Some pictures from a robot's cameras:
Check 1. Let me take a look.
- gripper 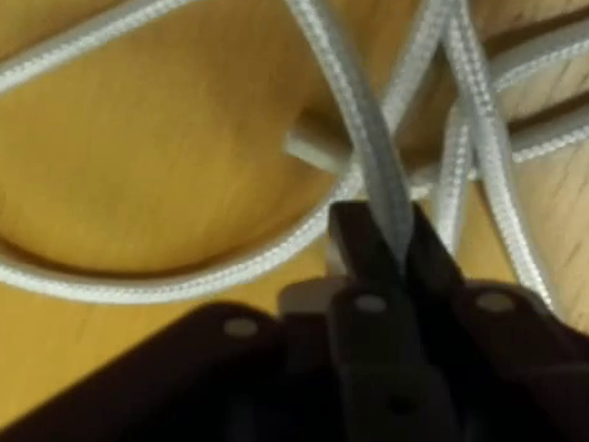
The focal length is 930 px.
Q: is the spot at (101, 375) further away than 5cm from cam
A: Yes.
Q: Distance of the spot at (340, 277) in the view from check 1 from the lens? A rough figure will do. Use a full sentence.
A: The distance from the camera to the spot at (340, 277) in the view from check 1 is 15cm.
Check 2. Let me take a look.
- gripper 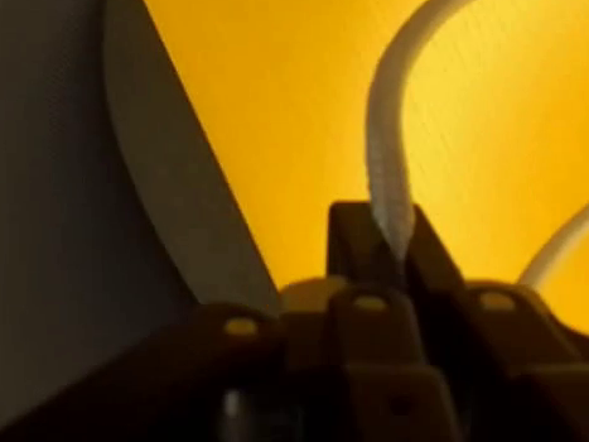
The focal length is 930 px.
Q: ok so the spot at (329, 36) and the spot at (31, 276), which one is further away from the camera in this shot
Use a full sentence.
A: Comparing the spot at (31, 276) and the spot at (329, 36), the more distant object is the spot at (31, 276).
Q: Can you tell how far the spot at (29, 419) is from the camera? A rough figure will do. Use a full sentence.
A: The estimated depth of the spot at (29, 419) from the camera is 10cm.
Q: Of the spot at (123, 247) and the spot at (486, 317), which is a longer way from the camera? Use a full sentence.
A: Between the spot at (123, 247) and the spot at (486, 317), the one lying at greater depth is the spot at (123, 247).
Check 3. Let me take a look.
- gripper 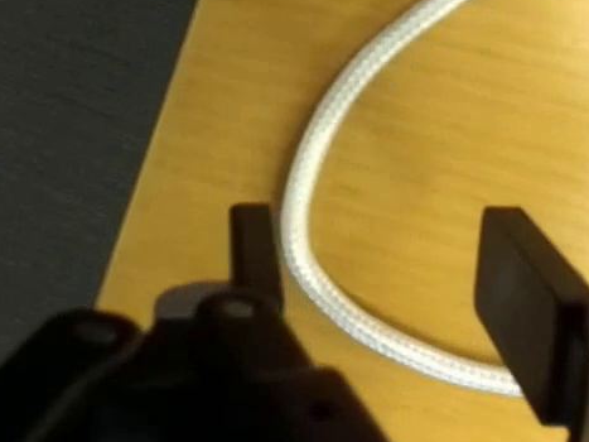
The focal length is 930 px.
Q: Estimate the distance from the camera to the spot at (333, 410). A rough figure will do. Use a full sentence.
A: The estimated depth of the spot at (333, 410) from the camera is 10cm.
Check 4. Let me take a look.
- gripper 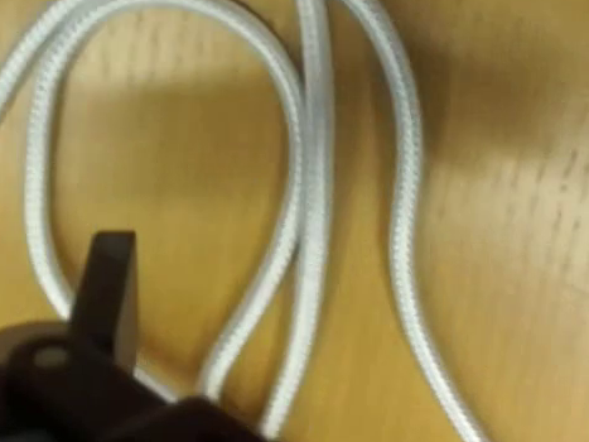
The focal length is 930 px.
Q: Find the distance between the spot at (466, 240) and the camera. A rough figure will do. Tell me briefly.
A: The spot at (466, 240) is at a depth of 23cm.
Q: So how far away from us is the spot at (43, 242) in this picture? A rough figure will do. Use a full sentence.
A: Seen from the camera, the spot at (43, 242) lies at a depth of 22cm.
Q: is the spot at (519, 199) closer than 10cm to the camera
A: No.
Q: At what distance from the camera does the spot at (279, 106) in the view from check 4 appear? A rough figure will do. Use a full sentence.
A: In camera coordinates, the spot at (279, 106) in the view from check 4 has a depth of 22cm.
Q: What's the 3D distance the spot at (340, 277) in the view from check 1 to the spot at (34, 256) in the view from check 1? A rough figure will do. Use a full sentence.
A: The spot at (340, 277) in the view from check 1 and the spot at (34, 256) in the view from check 1 sit about 10cm from each other.
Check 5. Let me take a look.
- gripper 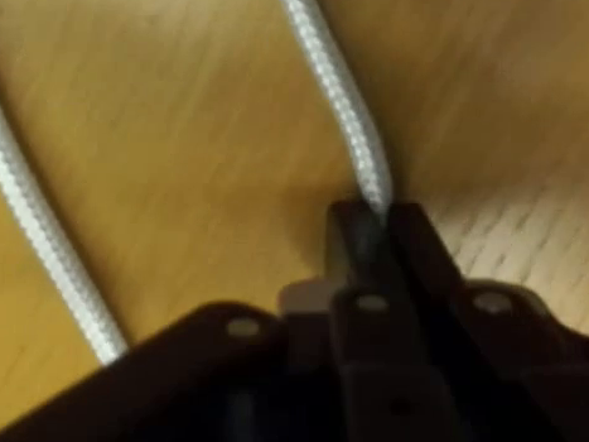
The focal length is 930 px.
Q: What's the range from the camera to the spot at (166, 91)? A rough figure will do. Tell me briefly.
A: The spot at (166, 91) lies at roughly 17cm from the camera.
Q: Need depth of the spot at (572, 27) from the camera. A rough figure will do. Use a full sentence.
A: The camera sees the spot at (572, 27) at a depth of 16cm.
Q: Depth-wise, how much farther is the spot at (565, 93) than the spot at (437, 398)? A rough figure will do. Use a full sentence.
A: The spot at (565, 93) is farther from the camera than the spot at (437, 398) by 7cm.
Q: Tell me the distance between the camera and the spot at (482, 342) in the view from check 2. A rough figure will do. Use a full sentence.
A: The depth of the spot at (482, 342) in the view from check 2 is 12cm.
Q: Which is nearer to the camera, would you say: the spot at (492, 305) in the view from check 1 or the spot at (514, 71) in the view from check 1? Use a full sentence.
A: The spot at (492, 305) in the view from check 1 and the spot at (514, 71) in the view from check 1 differ in depth, and the closer of them is the spot at (492, 305) in the view from check 1.
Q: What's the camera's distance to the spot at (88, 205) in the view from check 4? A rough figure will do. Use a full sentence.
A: The photo places the spot at (88, 205) in the view from check 4 at a depth of 22cm.
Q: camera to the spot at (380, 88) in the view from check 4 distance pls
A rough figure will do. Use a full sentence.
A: The depth at the spot at (380, 88) in the view from check 4 is 21cm.
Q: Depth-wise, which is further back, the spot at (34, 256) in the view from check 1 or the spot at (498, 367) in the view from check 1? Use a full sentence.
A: Given the spot at (34, 256) in the view from check 1 and the spot at (498, 367) in the view from check 1, the farther one from the lens is the spot at (34, 256) in the view from check 1.
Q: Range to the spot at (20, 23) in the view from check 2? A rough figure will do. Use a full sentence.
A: Measured from the camera, the spot at (20, 23) in the view from check 2 is 50cm away.
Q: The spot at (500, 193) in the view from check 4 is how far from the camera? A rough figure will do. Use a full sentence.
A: Seen from the camera, the spot at (500, 193) in the view from check 4 lies at a depth of 22cm.
